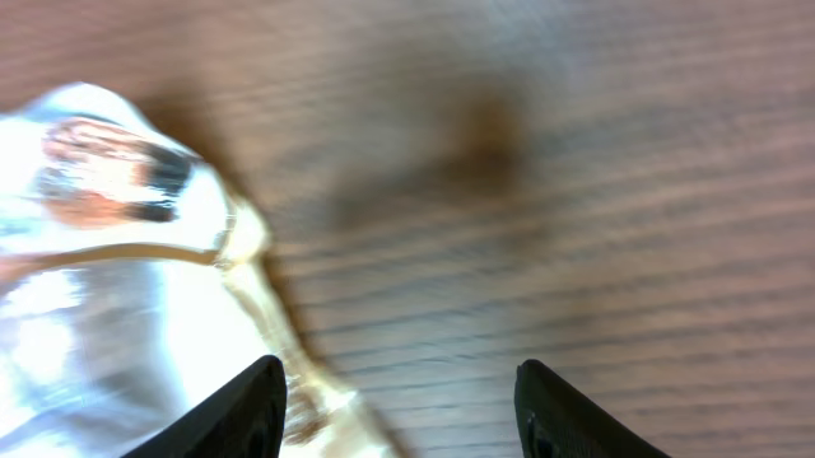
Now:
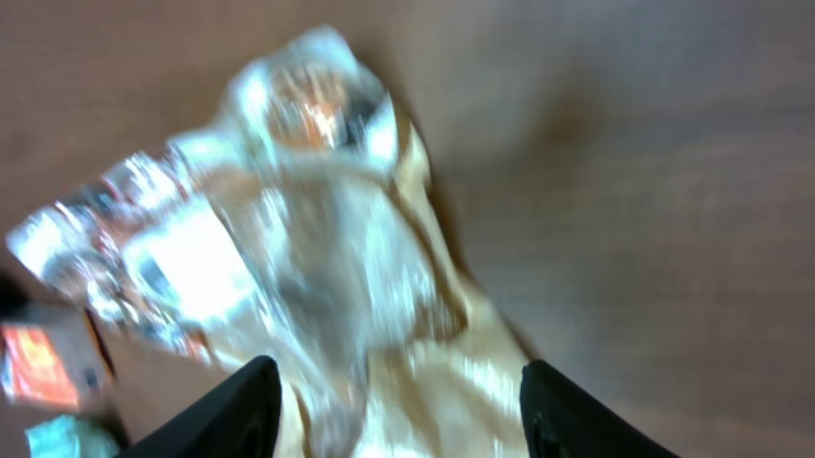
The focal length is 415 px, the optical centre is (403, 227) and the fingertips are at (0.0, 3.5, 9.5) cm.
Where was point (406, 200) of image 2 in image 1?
[233, 280]
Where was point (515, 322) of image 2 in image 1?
[390, 417]
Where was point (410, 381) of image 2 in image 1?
out of view
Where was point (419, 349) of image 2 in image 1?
out of view
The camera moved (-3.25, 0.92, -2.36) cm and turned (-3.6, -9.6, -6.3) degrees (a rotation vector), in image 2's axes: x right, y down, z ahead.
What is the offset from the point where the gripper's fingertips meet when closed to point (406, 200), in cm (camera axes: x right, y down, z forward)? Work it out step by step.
Same point in image 1: (233, 280)
Lens distortion: small
With the camera's turn undone = (233, 280) rotated by (3.6, 9.6, 6.3) degrees = (307, 237)
Shift in x = 307 - 406 = -99 px
Pixels from centre = 307 - 403 = -96 px
Depth = (focal length * move right - pixels from centre * move ahead) / shift = (415 * (-3.25) - (-96) * (-2.36)) / (-99) = (-1348.75 - 226.56) / (-99) = -1575.31 / (-99) = 15.9 cm
Right of the camera = (x - centre x) * depth / focal length = (406 - 403) * 15.9 / 415 = 0.1 cm
Down from the camera = (y - centre y) * depth / focal length = (200 - 227) * 15.9 / 415 = -1.0 cm
From the fingertips = (right, down, depth) - fingertips = (0.1, -1.0, 15.9) - (0.0, 3.5, 9.5) = (0.1, -4.5, 6.4) cm
Between the fingers? no
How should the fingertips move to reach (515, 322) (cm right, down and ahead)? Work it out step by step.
Same point in image 1: (390, 417)
Lens distortion: small
With the camera's turn undone = (390, 417) rotated by (3.6, 9.6, 6.3) degrees = (440, 388)
Shift in x = 440 - 515 = -75 px
Pixels from centre = 440 - 403 = 37 px
Depth = (focal length * move right - pixels from centre * move ahead) / shift = (415 * (-3.25) - 37 * (-2.36)) / (-75) = (-1348.75 - (-87.32)) / (-75) = -1261.43 / (-75) = 16.8 cm
Right of the camera = (x - centre x) * depth / focal length = (515 - 403) * 16.8 / 415 = 4.5 cm
Down from the camera = (y - centre y) * depth / focal length = (322 - 227) * 16.8 / 415 = 3.8 cm
From the fingertips = (right, down, depth) - fingertips = (4.5, 3.8, 16.8) - (0.0, 3.5, 9.5) = (4.5, 0.3, 7.3) cm
Between the fingers? no
